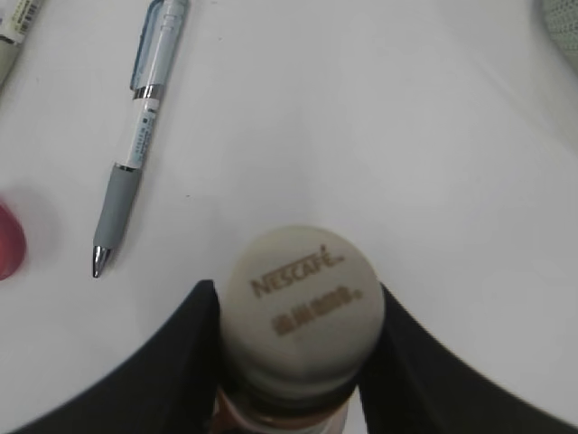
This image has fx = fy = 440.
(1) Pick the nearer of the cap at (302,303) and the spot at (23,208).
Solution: The cap at (302,303)
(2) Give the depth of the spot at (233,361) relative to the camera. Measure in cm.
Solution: 8.4 centimeters
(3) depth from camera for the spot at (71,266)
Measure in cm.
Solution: 21.9 centimeters
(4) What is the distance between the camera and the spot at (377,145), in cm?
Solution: 22.5 centimeters
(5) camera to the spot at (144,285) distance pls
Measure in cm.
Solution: 22.3 centimeters
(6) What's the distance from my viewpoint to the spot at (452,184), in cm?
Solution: 23.0 centimeters
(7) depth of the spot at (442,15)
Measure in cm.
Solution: 22.1 centimeters
